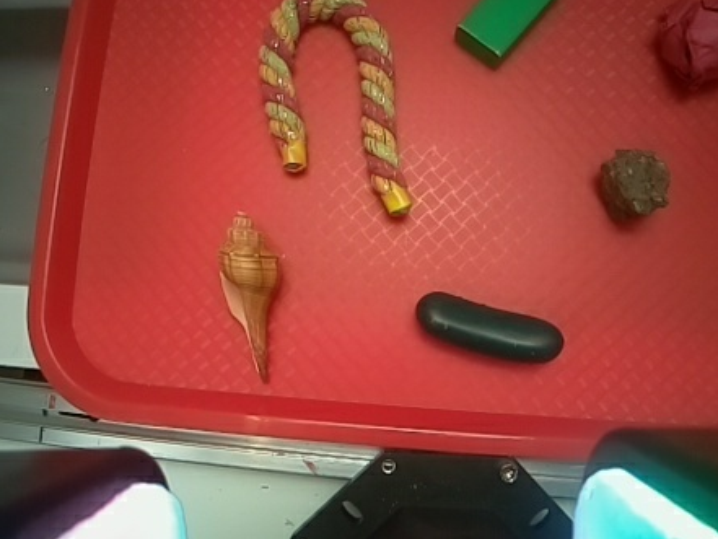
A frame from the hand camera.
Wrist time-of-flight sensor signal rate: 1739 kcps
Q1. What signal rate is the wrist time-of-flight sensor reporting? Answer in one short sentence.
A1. The wrist time-of-flight sensor reports a signal rate of 1739 kcps.

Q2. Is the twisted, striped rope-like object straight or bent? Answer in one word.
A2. Bent

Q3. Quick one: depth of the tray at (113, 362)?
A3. 27.8 centimetres

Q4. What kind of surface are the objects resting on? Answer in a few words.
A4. A textured red plastic tray

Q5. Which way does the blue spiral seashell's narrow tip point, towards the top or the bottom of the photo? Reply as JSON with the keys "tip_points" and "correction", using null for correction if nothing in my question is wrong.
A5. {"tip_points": "bottom", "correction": "The seashell is orange-brown, not blue."}

